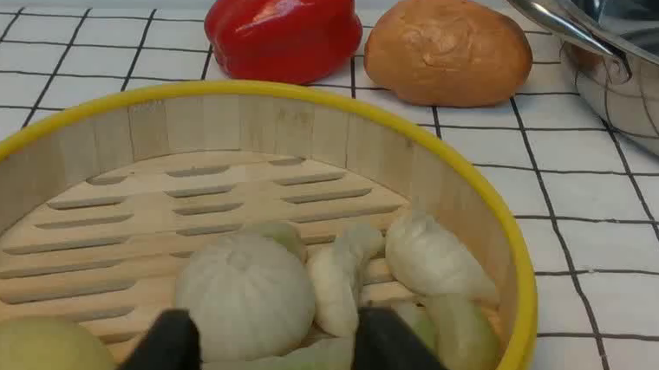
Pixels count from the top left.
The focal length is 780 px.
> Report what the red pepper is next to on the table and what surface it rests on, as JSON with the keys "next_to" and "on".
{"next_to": "brown bread roll", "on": "white cloth with black grid lines"}
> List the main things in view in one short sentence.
There is a yellow-rimmed steamer basket holding several pale food items, a red pepper, a brown bread roll, a shiny metal container and a white checked cloth.
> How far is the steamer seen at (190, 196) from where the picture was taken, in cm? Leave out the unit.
35.0
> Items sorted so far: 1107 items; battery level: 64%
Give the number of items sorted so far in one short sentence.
So far, 1107 items have been sorted.
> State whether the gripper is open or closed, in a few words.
The gripper is open.
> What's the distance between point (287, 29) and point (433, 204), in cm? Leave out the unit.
15.6
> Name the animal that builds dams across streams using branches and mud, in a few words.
The beaver.
